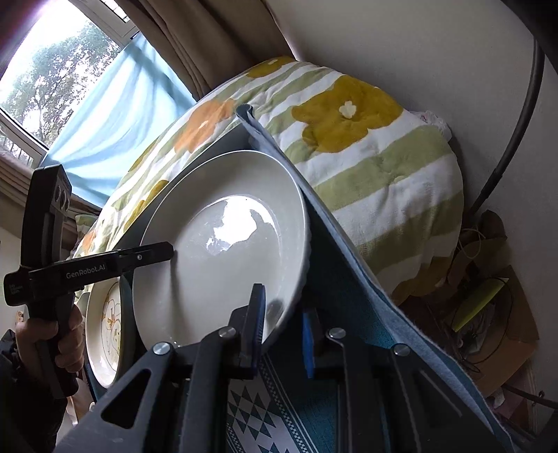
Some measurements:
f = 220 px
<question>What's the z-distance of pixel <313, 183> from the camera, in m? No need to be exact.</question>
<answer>0.40</answer>
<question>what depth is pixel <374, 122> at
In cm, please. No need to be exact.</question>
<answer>37</answer>
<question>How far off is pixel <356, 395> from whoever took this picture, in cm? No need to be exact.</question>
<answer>5</answer>
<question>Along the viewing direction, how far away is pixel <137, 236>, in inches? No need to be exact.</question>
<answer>9</answer>
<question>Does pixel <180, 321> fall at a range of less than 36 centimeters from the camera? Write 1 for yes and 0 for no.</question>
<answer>1</answer>
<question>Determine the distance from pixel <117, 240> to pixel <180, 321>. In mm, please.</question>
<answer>818</answer>
